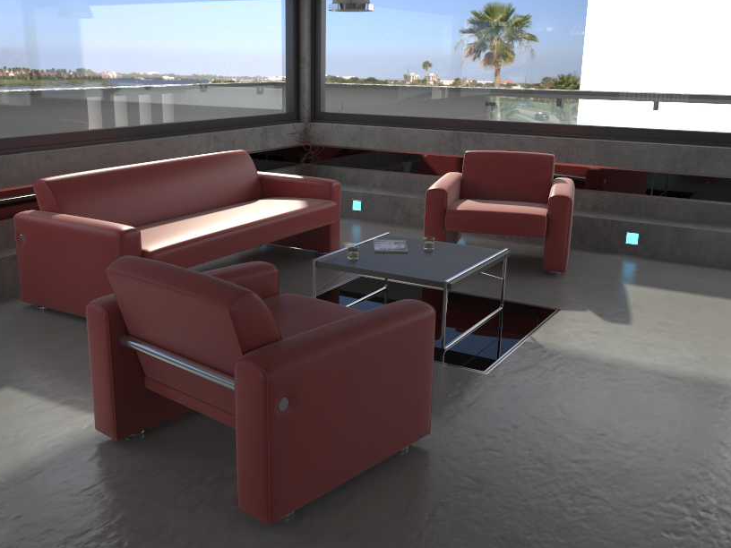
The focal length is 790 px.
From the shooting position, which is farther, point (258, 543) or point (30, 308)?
point (30, 308)

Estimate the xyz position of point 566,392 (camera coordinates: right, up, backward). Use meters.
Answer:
(1.06, -0.63, -4.24)

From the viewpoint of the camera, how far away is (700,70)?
23.7ft

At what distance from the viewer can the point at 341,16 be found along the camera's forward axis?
887 centimetres

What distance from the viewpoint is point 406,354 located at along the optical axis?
3.34m

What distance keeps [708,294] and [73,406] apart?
183 inches

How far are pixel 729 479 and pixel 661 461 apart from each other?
27cm

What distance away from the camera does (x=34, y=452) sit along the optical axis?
344 centimetres

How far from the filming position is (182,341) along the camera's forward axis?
314 centimetres

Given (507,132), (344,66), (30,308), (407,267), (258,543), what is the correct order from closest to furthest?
(258,543) → (407,267) → (30,308) → (507,132) → (344,66)

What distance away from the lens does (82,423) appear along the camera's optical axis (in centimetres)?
373

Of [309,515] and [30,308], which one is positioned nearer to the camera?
[309,515]

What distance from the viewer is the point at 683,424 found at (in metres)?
3.90

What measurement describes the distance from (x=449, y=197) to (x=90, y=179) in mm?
2873

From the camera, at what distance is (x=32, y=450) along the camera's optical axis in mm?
3458

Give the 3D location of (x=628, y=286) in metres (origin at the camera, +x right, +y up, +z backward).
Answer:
(2.05, -0.10, -6.29)

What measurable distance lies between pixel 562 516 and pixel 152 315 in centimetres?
180

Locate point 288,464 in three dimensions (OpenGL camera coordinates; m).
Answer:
(-0.28, -0.70, -2.89)

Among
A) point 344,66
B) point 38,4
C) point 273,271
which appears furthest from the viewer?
point 344,66

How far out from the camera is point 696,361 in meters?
4.74

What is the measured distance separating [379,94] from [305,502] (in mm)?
6518

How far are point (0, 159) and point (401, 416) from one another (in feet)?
13.1

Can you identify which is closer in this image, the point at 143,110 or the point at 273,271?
the point at 273,271
